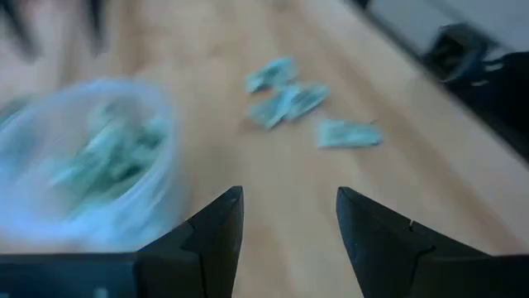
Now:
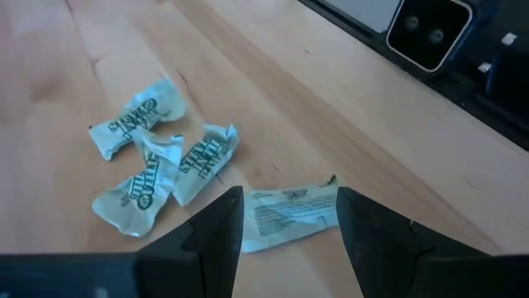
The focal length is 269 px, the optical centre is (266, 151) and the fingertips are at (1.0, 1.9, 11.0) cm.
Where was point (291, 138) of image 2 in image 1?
[353, 99]
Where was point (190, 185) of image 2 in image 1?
[296, 111]
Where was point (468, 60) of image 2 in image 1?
[469, 78]
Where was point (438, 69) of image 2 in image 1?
[448, 80]
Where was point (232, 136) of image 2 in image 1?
[321, 92]
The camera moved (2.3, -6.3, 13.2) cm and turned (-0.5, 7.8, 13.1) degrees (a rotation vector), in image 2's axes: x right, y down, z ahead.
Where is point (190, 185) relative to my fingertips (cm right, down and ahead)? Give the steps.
Same point in image 1: (296, 111)
Lens distortion: small
With the camera's turn undone = (296, 111) rotated by (0.5, -7.8, -13.1) degrees = (250, 107)
Parallax in y = 107 − 185 = -78 px
Pixels from centre = 107 − 151 = -44 px
Depth = (focal length × move down − pixels from centre × move ahead) / parallax = (269 × (-6.3) − (-44) × 13.2) / (-78) = (-1694.7 − (-580.8)) / (-78) = -1113.9 / (-78) = 14.3 cm
Right of the camera = (x − centre x) × depth / focal length = (190 − 266) × 14.3 / 269 = -4.0 cm
Down from the camera = (y − centre y) × depth / focal length = (185 − 151) × 14.3 / 269 = 1.8 cm
Offset = (right, down, depth) − fingertips = (-4.0, 1.8, 14.3) − (1.0, 1.9, 11.0) = (-5.0, -0.1, 3.3) cm
If I closed now, would that point be between the fingertips? no
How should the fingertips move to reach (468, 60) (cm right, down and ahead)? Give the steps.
Same point in image 1: (469, 78)
Lens distortion: small
With the camera's turn undone = (469, 78) rotated by (0.5, -7.8, -13.1) degrees = (398, 45)
Parallax in x = 398 − 468 = -70 px
Pixels from centre = 398 − 266 = 132 px
Depth = (focal length × move right − pixels from centre × move ahead) / parallax = (269 × 2.3 − 132 × 13.2) / (-70) = (618.7 − 1742.4) / (-70) = -1123.7 / (-70) = 16.1 cm
Right of the camera ≈ 12.3 cm
Down from the camera ≈ -5.5 cm
Offset = (right, down, depth) − fingertips = (12.3, -5.5, 16.1) − (1.0, 1.9, 11.0) = (11.3, -7.4, 5.1) cm
If I closed now, would that point be between the fingertips? no
